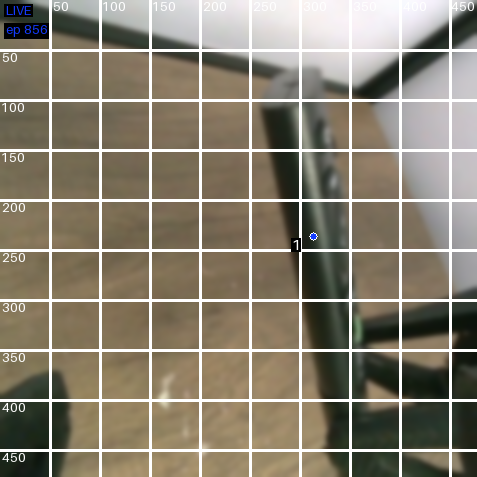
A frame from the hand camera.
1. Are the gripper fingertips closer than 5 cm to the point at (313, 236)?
Yep
